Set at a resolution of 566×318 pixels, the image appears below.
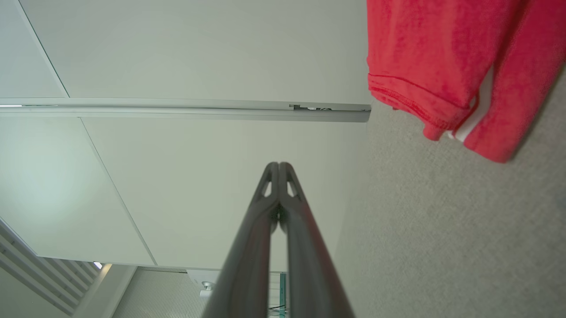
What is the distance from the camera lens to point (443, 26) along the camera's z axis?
0.438ft

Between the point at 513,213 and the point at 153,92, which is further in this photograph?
the point at 153,92

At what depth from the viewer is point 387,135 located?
0.31 metres

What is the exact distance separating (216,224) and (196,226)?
4.14 inches

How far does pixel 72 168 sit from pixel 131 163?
0.975 feet

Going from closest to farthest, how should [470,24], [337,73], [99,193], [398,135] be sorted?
[470,24] → [398,135] → [337,73] → [99,193]

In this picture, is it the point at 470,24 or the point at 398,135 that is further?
the point at 398,135

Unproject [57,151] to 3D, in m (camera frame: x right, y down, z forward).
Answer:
(-0.934, -0.027, 0.871)

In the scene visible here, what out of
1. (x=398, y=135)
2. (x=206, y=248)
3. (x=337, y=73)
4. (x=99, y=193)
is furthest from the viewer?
(x=206, y=248)

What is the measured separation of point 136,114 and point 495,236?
92.5 centimetres

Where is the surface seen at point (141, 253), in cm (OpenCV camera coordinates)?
(-83.5, 57.3, 128.1)

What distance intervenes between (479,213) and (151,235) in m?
1.37

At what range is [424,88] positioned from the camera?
0.16 metres

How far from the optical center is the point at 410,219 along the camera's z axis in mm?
239

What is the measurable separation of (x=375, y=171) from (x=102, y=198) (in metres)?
1.22

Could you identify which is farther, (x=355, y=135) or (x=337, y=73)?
(x=355, y=135)

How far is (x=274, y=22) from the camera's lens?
0.58 metres

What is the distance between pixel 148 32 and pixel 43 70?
425mm

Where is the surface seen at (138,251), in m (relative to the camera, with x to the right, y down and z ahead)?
(-0.846, 0.553, 1.265)

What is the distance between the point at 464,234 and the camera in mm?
166

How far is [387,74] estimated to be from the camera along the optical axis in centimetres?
20.6

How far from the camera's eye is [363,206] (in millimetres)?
395

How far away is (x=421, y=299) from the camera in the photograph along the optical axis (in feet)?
0.70
